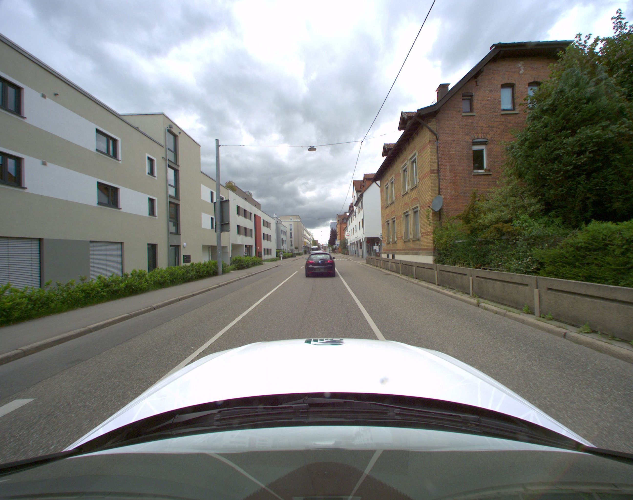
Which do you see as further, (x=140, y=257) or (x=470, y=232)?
(x=140, y=257)

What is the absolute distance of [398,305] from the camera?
6.38 m

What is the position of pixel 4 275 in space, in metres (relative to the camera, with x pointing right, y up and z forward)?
(-11.96, -1.00, 8.96)

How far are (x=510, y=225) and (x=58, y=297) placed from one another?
44.4 feet

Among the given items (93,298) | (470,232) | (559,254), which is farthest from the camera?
(470,232)

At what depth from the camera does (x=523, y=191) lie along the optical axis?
29.7ft

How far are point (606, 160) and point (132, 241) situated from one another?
21216mm

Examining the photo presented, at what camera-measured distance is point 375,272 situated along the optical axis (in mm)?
16140

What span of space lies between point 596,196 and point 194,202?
25.2 m

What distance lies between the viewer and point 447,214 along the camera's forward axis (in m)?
12.9

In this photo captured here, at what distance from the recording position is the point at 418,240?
588 inches

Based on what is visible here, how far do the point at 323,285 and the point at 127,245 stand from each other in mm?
12831

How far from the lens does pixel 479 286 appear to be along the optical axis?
6550mm

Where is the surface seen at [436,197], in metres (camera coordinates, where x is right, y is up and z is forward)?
(6.17, 2.72, 12.68)

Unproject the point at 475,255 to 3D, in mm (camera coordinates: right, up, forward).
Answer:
(6131, -259, 9382)

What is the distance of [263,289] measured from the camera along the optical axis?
9947mm

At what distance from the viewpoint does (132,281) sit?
887cm

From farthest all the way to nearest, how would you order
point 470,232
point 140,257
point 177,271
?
point 140,257 > point 177,271 > point 470,232

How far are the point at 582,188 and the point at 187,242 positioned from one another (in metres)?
23.8

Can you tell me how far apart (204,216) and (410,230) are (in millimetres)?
19696

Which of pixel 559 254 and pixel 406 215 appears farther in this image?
pixel 406 215

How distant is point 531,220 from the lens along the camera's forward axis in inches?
295
